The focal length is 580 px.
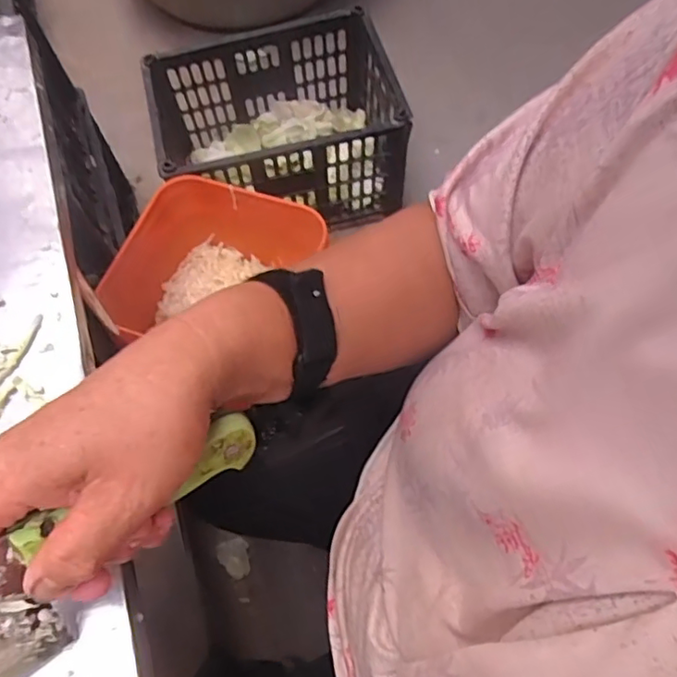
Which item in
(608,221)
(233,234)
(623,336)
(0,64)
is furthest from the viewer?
(233,234)

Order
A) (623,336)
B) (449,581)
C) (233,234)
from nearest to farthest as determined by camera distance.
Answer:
1. (623,336)
2. (449,581)
3. (233,234)

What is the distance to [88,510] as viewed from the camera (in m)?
0.21

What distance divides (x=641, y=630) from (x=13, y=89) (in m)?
0.52

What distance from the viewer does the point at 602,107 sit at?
0.851 ft

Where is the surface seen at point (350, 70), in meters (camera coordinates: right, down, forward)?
(0.024, -0.615, 1.366)

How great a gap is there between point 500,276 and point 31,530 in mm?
257

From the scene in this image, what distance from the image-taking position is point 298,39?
1266 mm

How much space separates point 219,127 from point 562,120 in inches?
48.05

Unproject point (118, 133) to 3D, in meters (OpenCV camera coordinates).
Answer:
(-0.630, -0.583, 1.640)

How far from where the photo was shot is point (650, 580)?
0.19 m

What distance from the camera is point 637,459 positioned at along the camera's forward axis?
20.4cm

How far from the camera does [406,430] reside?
34.9 centimetres

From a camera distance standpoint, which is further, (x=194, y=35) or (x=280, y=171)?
(x=194, y=35)

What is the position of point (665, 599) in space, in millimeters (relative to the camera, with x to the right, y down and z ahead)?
(100, 81, 185)

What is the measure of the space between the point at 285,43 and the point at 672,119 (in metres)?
1.19

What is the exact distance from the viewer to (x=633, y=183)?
0.778ft

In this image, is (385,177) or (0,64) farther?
(385,177)

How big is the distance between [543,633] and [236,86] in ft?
4.30

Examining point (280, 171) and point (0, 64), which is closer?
point (0, 64)

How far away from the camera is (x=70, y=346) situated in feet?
1.14

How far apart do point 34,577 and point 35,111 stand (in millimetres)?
361

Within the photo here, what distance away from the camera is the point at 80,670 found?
27.1cm
